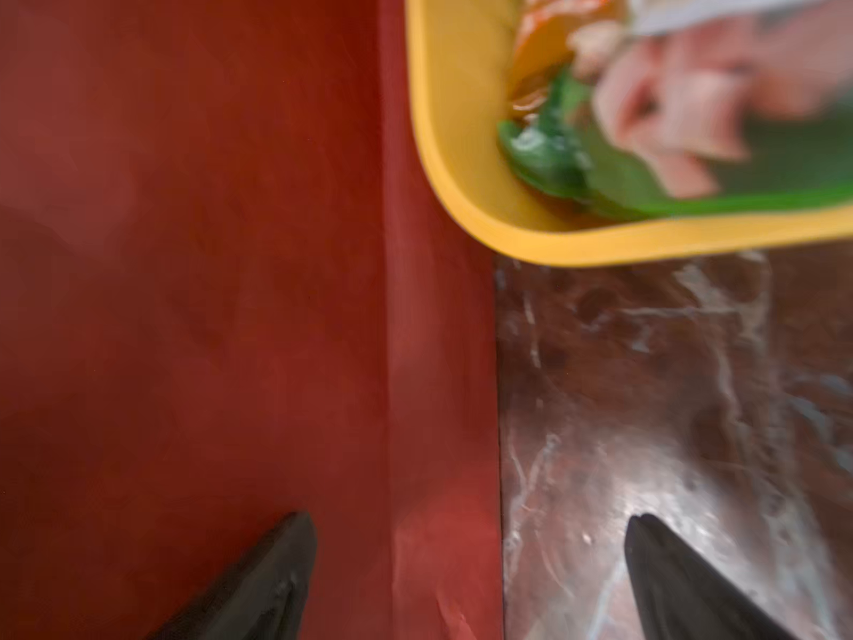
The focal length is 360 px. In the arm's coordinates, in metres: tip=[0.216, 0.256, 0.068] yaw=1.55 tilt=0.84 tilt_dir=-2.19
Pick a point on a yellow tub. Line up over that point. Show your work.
Yellow tub: pixel (459, 32)
Spot straight below the gripper: (575, 458)
Offset right in the image: about -0.013 m
Offset up in the image: about 0.129 m
Image right, in the arm's axes = (cos(yaw), sin(yaw)) = (cos(1.55), sin(1.55)) = (0.021, 1.000)
Image up, in the arm's axes = (-sin(yaw), cos(yaw)) = (-1.000, 0.021)
Move = offset right * image right + offset up * image up = -0.013 * (0.021, 1.000) + 0.129 * (-1.000, 0.021) = (-0.129, -0.010) m
New position = tip + move = (0.216, 0.256) + (-0.129, -0.010) = (0.087, 0.246) m
Distance to move = sqrt((-0.129)^2 + (-0.010)^2) = 0.129 m
Lined up already (within 0.02 m)? 0.129 >= 0.02, so no
